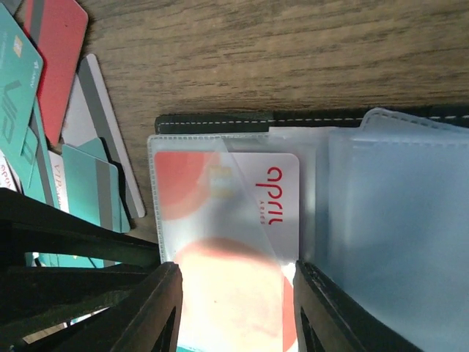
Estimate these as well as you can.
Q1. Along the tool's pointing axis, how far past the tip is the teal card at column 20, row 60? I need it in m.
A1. 0.116 meters in the pointing direction.

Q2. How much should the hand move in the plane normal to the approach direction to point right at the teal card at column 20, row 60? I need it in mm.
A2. Move 135 millimeters left and 62 millimeters up.

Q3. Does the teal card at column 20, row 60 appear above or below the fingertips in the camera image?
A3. The teal card at column 20, row 60 appears above the fingertips in the camera image.

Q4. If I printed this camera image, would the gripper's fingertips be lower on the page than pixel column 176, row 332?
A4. No.

